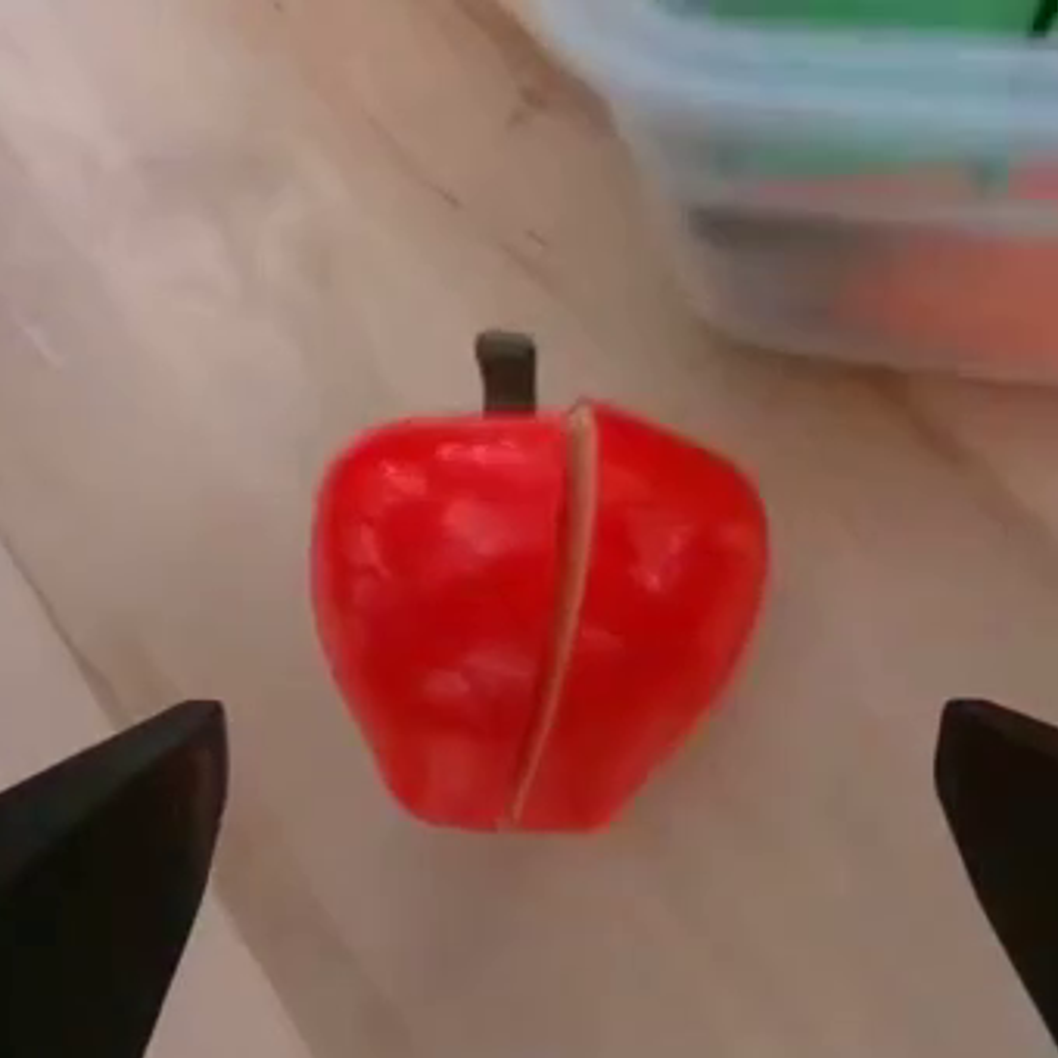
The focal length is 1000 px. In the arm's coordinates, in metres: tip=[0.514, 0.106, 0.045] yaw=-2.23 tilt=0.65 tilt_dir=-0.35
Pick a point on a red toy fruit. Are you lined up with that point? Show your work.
Red toy fruit: pixel (536, 611)
Spot straight below the gripper: (603, 740)
Offset right in the picture: about -0.007 m
Offset up in the picture: about 0.014 m
Picture right, in the arm's axes = (cos(yaw), sin(yaw)) = (cos(-2.23), sin(-2.23)) = (-0.612, -0.790)
Picture up, in the arm's axes = (-sin(yaw), cos(yaw)) = (0.790, -0.612)
Move = offset right * picture right + offset up * picture up = -0.007 * (-0.612, -0.790) + 0.014 * (0.790, -0.612) = (0.015, -0.003) m
Goal = tip + move = (0.514, 0.106) + (0.015, -0.003) = (0.529, 0.103) m
Length of the move = sqrt(0.015^2 + (-0.003)^2) = 0.015 m
Lined up (within 0.02 m)? 0.015 < 0.02, so yes
